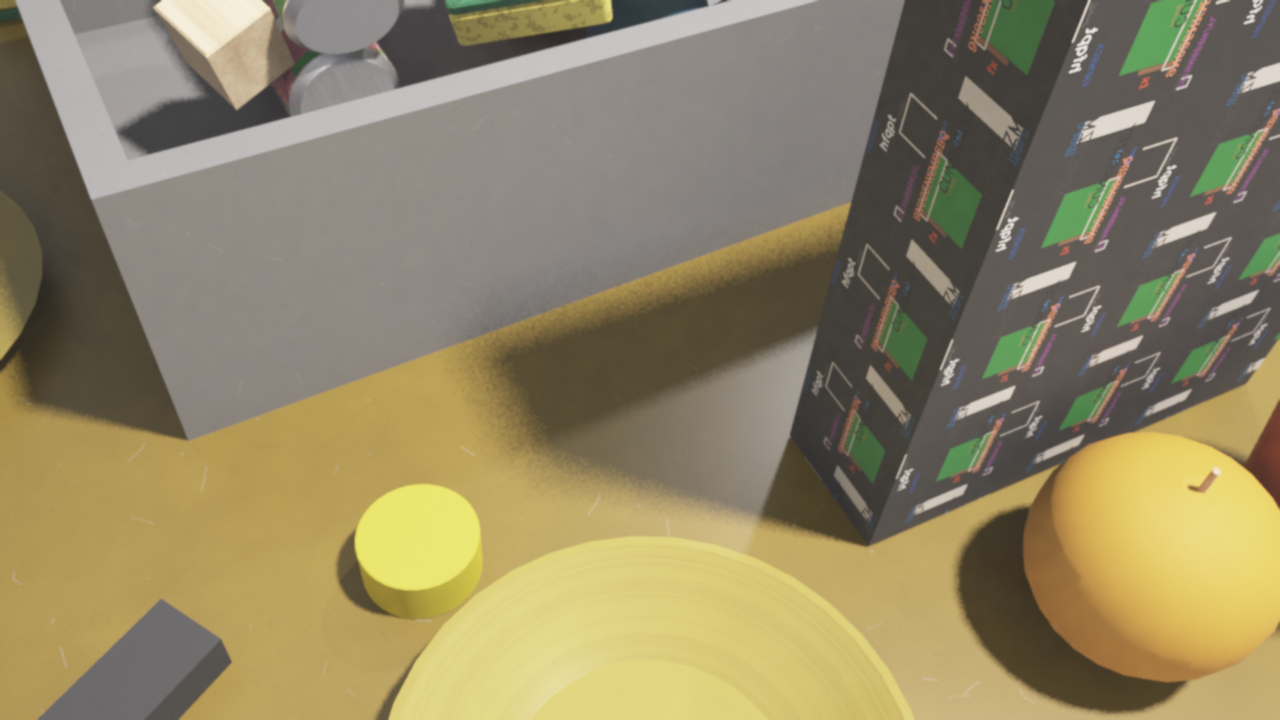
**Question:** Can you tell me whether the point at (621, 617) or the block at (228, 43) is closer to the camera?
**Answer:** The point at (621, 617).

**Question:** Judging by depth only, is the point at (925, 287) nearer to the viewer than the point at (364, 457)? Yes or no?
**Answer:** Yes.

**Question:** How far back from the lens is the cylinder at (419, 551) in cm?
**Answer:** ~37.6 cm.

